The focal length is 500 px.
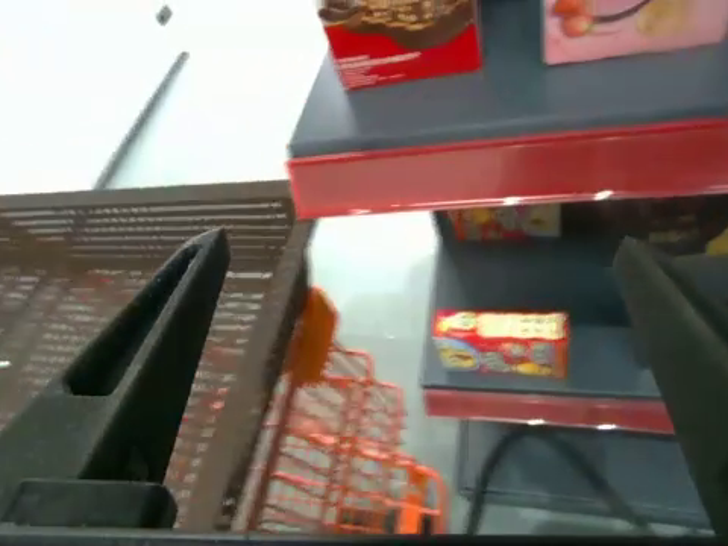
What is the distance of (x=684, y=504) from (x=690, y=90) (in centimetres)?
101.2

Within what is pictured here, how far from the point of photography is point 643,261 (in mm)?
108

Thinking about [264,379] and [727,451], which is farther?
[264,379]

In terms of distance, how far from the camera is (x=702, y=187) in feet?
0.868

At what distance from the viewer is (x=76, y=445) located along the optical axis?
0.232 feet

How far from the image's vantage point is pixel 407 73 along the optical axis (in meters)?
0.332

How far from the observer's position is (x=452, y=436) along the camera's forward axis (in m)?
1.184

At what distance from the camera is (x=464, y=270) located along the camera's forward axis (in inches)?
30.90

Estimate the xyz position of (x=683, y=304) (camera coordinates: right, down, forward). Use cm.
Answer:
(6.2, 0.6, 9.3)

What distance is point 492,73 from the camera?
316 mm

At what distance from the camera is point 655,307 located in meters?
0.101

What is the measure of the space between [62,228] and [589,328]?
66.6cm

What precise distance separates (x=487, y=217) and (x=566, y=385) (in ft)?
0.913

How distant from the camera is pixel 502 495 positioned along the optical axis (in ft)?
3.541

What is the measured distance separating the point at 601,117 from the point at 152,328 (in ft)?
0.852

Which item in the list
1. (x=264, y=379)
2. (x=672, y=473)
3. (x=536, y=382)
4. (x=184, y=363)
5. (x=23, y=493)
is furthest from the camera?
(x=672, y=473)

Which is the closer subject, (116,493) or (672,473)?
(116,493)

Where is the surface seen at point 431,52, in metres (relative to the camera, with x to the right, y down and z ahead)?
(0.044, -0.142, 0.317)

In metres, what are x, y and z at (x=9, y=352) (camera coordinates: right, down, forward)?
(-0.378, 0.085, 0.537)

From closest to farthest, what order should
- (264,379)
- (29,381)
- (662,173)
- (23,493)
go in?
(23,493) → (662,173) → (264,379) → (29,381)

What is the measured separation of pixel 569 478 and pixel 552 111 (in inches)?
39.61

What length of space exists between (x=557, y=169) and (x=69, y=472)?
27.5 centimetres

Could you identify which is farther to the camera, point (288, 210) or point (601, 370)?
point (601, 370)
